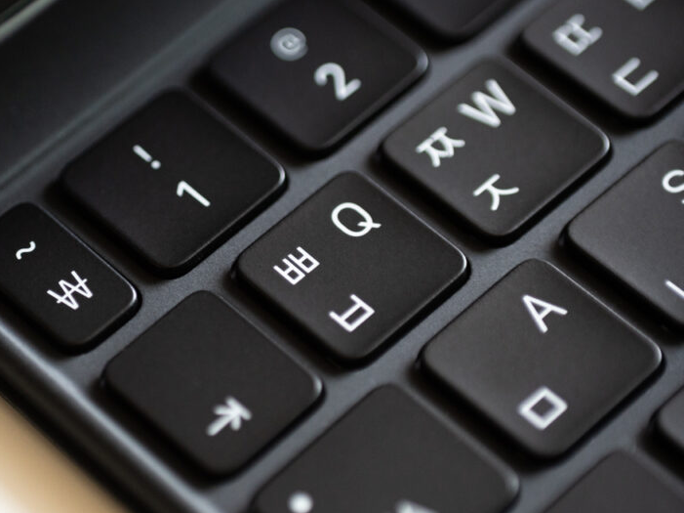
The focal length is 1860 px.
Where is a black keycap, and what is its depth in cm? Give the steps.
Pixel: (542, 359)
Opposite edges: (427, 345), (651, 372)
Size in the image = √((651 − 427)² + (372 − 345)²) = 226 px
Actual size ≈ 1.8 cm
Depth = focal length × actual size ÷ size in the image = 1860 × 1.8 ÷ 226 = 14.8 cm
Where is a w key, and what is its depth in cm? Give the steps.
Pixel: (497, 149)
Opposite edges: (382, 146), (606, 151)
Size in the image = √((606 − 382)² + (151 − 146)²) = 224 px
Actual size ≈ 1.9 cm
Depth = focal length × actual size ÷ size in the image = 1860 × 1.9 ÷ 224 = 15.8 cm
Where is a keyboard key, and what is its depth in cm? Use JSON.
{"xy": [383, 498], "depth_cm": 14.7}
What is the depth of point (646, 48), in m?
0.164
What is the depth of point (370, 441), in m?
0.149
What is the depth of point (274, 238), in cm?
15.7
